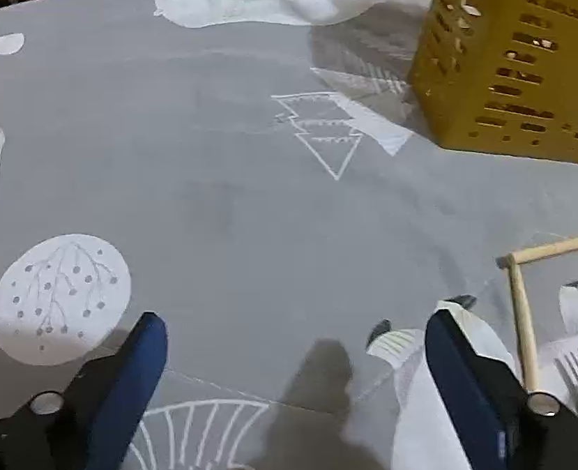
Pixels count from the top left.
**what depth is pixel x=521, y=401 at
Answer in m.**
In camera coordinates, pixel x=521, y=401 has a depth of 0.074m.

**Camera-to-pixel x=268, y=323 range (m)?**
Pixel x=268, y=323 sits 0.157m from the camera.

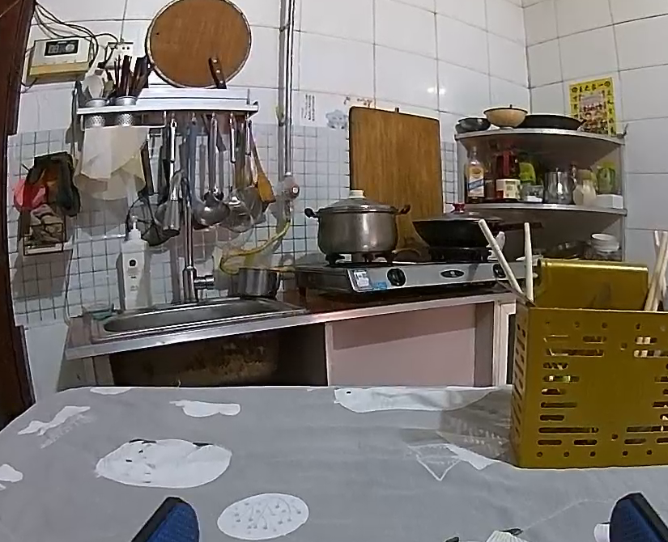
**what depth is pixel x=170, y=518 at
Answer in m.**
In camera coordinates, pixel x=170, y=518 has a depth of 0.093m.

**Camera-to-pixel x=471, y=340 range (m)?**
Pixel x=471, y=340 sits 1.527m from the camera.

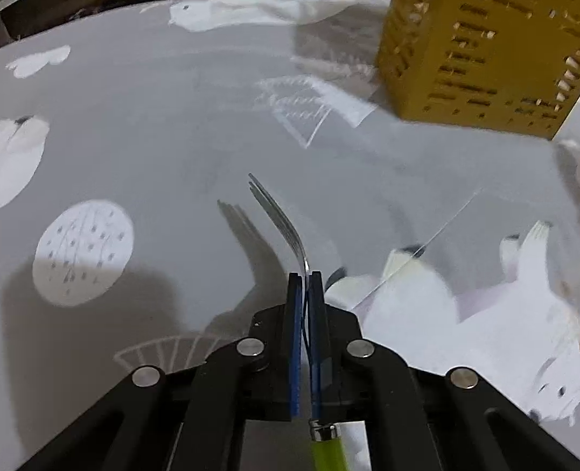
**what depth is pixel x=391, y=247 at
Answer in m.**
In camera coordinates, pixel x=391, y=247 has a depth of 0.156m.

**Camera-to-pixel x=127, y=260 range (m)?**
Pixel x=127, y=260 sits 0.143m from the camera.

